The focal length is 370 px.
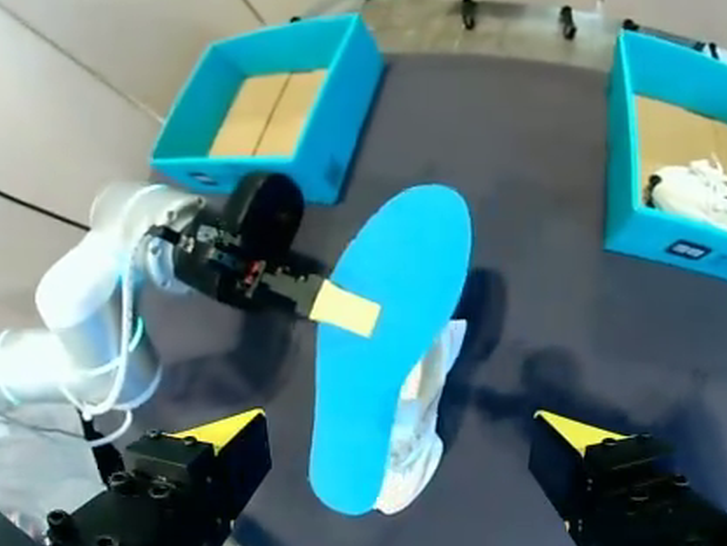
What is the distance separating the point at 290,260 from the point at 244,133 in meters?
0.32

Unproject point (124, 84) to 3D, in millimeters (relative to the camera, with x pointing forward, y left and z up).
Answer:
(1375, 1220, 937)

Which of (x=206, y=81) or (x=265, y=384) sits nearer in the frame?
(x=265, y=384)

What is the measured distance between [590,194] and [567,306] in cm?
16.8

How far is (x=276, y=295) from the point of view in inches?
10.13

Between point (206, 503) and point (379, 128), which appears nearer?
point (206, 503)

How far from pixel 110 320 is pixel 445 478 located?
0.45 metres

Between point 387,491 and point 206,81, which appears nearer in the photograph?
point 387,491

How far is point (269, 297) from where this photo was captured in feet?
0.85

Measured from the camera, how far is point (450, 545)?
0.40 metres

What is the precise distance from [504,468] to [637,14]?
77.47 inches

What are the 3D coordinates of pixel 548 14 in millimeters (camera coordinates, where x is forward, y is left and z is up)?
(1383, -913, 1365)

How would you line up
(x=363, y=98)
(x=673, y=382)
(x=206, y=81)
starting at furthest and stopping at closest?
(x=206, y=81) → (x=363, y=98) → (x=673, y=382)

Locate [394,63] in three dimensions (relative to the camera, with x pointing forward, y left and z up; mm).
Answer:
(619, -51, 399)

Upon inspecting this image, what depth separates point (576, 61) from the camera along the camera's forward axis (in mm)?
1274

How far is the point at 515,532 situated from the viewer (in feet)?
1.23

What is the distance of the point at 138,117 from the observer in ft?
5.00

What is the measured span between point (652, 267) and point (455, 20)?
1766mm

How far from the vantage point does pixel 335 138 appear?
1.753 ft

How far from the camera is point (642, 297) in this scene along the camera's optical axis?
0.39 m

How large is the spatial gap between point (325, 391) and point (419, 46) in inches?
72.12

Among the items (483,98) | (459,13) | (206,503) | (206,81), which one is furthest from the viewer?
(459,13)

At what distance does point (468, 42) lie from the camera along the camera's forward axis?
58.74 inches
